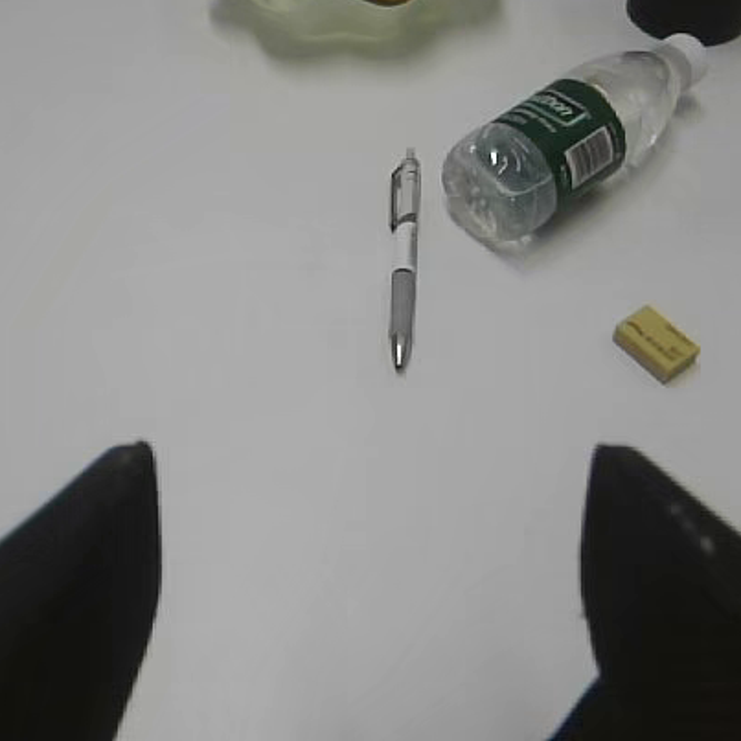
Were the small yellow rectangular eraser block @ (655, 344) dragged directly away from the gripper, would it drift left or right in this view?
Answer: right
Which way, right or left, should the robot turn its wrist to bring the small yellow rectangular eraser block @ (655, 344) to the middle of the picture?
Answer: right
